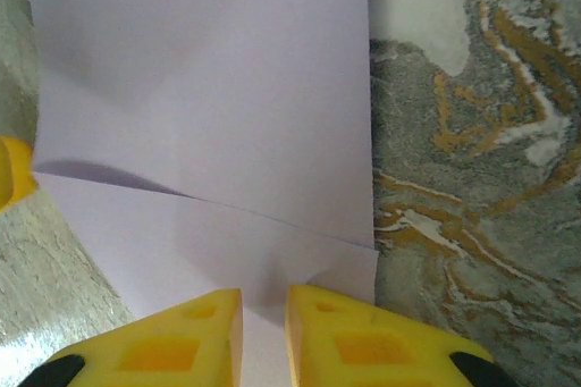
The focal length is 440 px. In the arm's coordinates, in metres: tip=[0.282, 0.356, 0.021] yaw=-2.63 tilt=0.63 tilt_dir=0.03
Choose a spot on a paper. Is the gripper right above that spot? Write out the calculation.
Paper: pixel (200, 8)
Spot straight below the gripper: (276, 301)
Error right in the image ≈ -0.016 m
Error up in the image ≈ 0.062 m
Image right, in the arm's axes = (cos(yaw), sin(yaw)) = (cos(-2.63), sin(-2.63)) = (-0.872, -0.490)
Image up, in the arm's axes = (-sin(yaw), cos(yaw)) = (0.490, -0.872)
Move = error right × image right + error up × image up = -0.016 × (-0.872, -0.490) + 0.062 × (0.490, -0.872) = (0.044, -0.046) m
New position = tip + move = (0.282, 0.356) + (0.044, -0.046) = (0.326, 0.310) m
Length of the move = √(0.044² + (-0.046)²) = 0.064 m
Lined up (within 0.02 m)? 0.064 ≥ 0.02, so no
